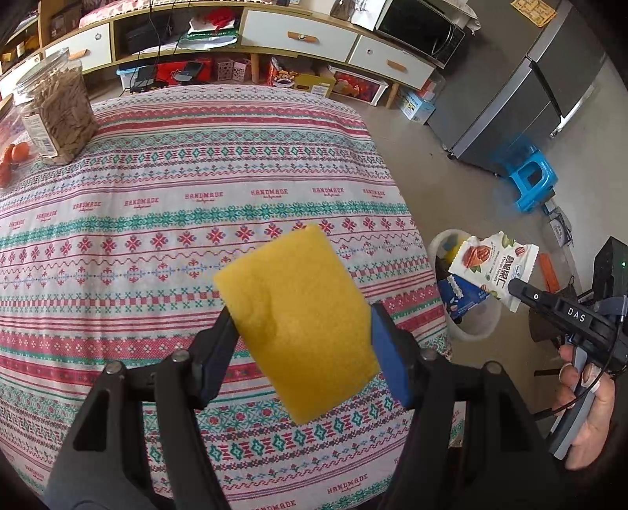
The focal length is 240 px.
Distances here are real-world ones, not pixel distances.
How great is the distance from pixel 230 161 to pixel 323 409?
0.841 feet

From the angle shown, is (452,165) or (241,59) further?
(452,165)

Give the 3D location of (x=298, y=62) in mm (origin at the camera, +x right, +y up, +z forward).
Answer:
(-21, 879, 909)

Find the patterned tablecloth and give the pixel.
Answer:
(157, 220)

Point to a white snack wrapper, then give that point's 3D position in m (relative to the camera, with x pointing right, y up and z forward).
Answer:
[490,269], at (0.203, -0.024, 0.203)

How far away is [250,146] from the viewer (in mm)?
278

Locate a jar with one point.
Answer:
(55, 114)

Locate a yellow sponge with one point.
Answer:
(296,329)

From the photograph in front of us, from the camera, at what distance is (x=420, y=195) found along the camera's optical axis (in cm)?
85.3

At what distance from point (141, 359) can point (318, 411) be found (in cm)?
14.8

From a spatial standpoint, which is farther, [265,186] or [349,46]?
[349,46]

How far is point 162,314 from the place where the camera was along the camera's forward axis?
0.170 meters

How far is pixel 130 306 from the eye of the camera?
6.36 inches

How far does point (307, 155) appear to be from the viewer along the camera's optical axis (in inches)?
11.59

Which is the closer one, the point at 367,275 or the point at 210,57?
the point at 367,275

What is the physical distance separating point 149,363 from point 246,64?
1121 mm

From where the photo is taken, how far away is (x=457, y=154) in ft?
3.494

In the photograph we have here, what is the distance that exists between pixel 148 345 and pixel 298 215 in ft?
0.622

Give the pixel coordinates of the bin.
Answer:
(467, 329)

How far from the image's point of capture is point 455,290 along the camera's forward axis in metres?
0.286

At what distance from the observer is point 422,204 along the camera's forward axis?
83.2cm

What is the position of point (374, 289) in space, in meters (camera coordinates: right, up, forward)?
(0.071, -0.043, 0.234)
